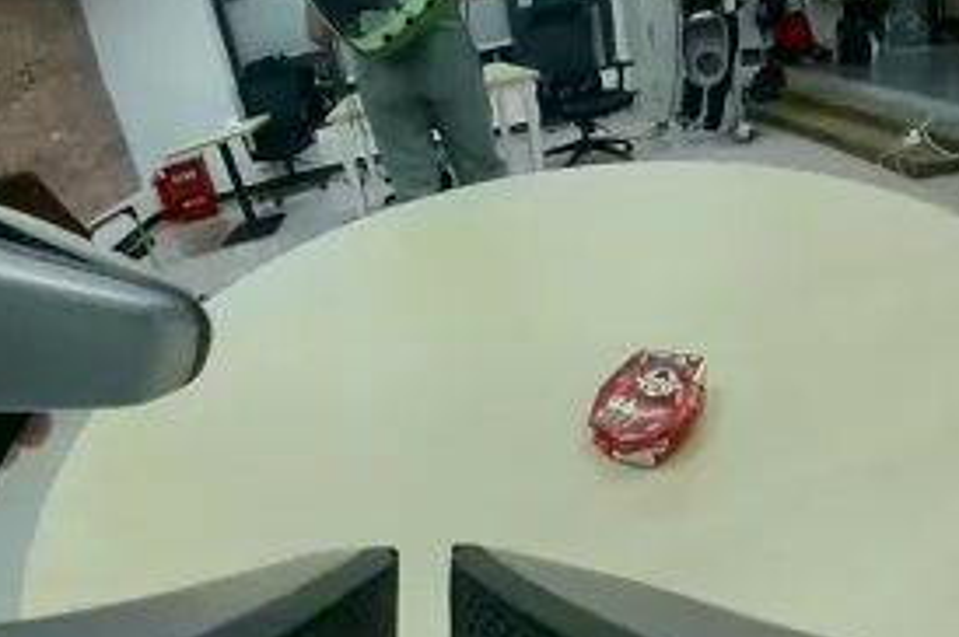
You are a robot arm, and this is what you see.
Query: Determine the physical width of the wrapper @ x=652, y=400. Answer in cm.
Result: 7.2 cm
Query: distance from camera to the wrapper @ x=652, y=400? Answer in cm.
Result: 34.0 cm
